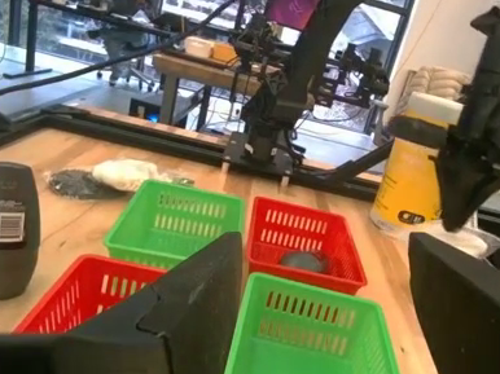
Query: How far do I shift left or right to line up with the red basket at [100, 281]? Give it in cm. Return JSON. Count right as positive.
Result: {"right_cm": -15.6}
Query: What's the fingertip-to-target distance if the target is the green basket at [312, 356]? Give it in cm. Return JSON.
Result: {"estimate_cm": 27.7}
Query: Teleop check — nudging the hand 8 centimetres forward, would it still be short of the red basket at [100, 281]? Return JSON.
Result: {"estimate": true}
